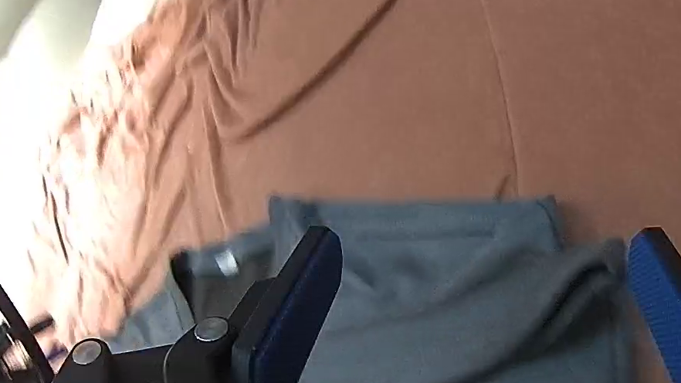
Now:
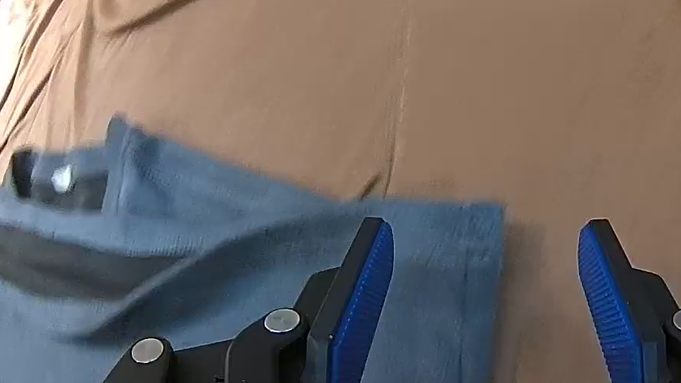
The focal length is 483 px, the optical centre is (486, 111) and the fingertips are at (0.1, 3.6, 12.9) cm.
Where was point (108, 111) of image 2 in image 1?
[259, 198]
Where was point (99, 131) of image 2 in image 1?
[256, 215]
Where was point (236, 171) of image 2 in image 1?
[396, 207]
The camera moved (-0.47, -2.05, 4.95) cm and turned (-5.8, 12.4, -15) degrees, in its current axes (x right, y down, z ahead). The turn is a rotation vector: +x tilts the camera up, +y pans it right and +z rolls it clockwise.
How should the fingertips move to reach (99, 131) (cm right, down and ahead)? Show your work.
Match in image 1: (256, 215)
Lens distortion: large, but it has little effect on this depth
With the camera's turn undone = (256, 215) rotated by (5.8, -12.4, 15) degrees = (99, 91)
Disparity in y = 91 - 131 = -40 px
Pixels from centre = 91 - 111 = -20 px
Depth = (focal length × move down - pixels from centre × move ahead) / disparity = (483 × (-2.05) - (-20) × 4.95) / (-40) = (-990.15 - (-99)) / (-40) = -891.15 / (-40) = 22.3 cm
Right of the camera ≈ -23.6 cm
Down from the camera ≈ 1.2 cm
From the fingertips = (right, down, depth) - fingertips = (-23.6, 1.2, 22.3) - (0.1, 3.6, 12.9) = (-23.7, -2.4, 9.4) cm
If I closed now, would that point be between the fingertips? no
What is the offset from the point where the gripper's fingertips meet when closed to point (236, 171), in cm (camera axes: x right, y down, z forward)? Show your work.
Match in image 1: (396, 207)
Lens distortion: too large to triangulate
Estimated depth ≈ 18.7 cm
Right of the camera ≈ -10.8 cm
Down from the camera ≈ 2.6 cm
From the fingertips = (right, down, depth) - fingertips = (-10.8, 2.6, 18.7) - (0.1, 3.6, 12.9) = (-10.9, -1.0, 5.8) cm
If I closed now, would that point be between the fingertips? no
